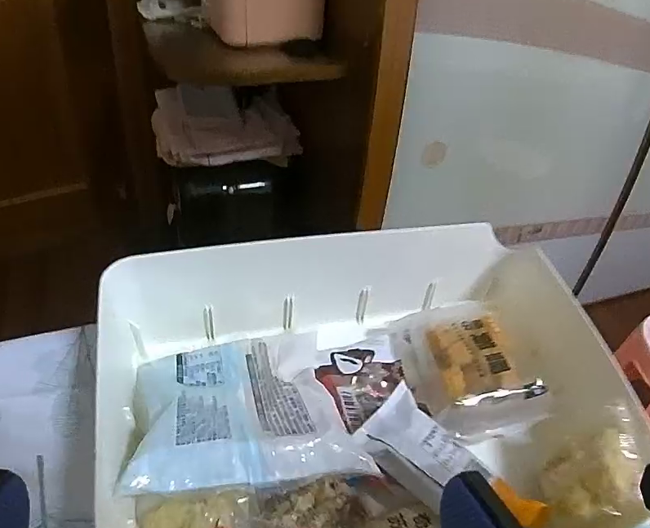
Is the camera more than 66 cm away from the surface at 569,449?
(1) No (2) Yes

1

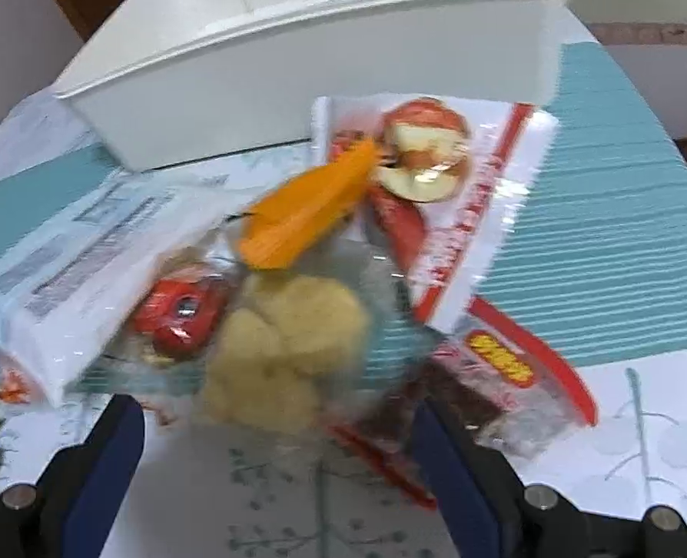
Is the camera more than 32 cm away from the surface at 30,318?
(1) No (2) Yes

1

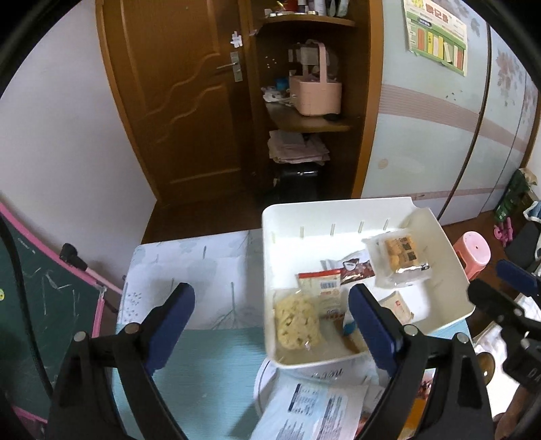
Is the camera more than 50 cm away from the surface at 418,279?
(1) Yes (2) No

2

